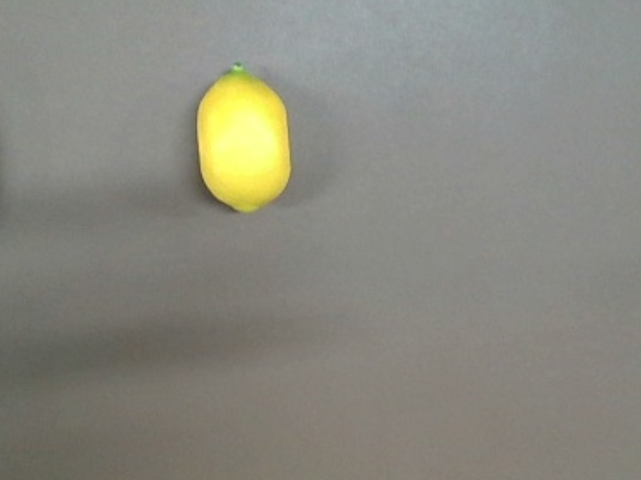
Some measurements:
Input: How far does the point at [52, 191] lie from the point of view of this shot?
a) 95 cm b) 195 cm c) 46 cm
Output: c
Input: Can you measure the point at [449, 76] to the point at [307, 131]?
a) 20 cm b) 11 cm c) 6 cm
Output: b
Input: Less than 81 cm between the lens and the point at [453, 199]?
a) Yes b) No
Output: a
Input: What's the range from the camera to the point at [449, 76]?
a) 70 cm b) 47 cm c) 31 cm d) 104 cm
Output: b
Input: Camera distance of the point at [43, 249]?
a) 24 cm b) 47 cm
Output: b
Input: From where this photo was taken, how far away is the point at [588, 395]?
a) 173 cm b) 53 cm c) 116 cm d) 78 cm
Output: b
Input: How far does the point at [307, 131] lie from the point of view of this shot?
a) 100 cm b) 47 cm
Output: b
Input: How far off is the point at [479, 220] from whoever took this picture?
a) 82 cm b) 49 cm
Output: b
